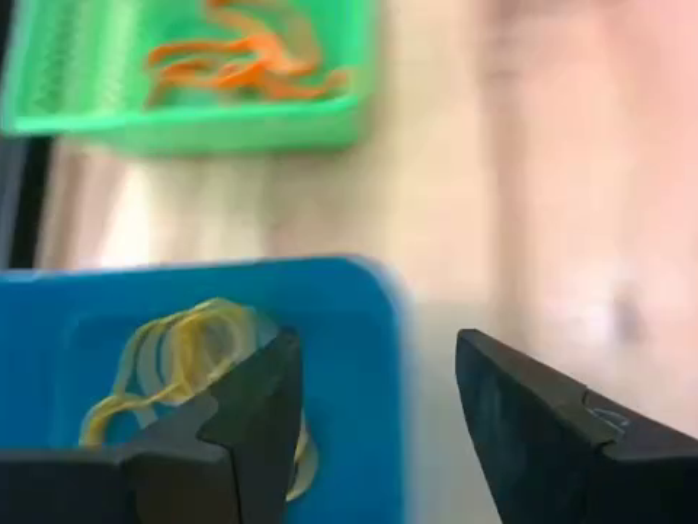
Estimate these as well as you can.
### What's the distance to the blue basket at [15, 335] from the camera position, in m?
The camera is 0.202 m from the blue basket at [15, 335].

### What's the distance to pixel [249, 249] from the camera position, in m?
The camera is 0.216 m from pixel [249, 249].

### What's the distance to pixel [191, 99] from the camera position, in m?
The camera is 0.231 m from pixel [191, 99].

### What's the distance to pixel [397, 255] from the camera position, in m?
The camera is 0.201 m from pixel [397, 255].

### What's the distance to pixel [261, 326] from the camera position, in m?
The camera is 0.204 m from pixel [261, 326].

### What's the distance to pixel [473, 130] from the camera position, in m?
The camera is 0.204 m from pixel [473, 130].

